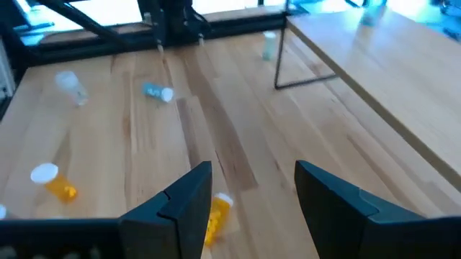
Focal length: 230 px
In standard pixel coordinates, does the white cap at (x=44, y=173) have a larger x-coordinate than the orange bottle at (x=221, y=202)?
Answer:
no
To stop the white cap at (x=44, y=173) from being pushed sideways into the orange bottle at (x=221, y=202), which side of the white cap at (x=44, y=173) should a stopper go on, right or left, as the camera sees it?
Answer:
right
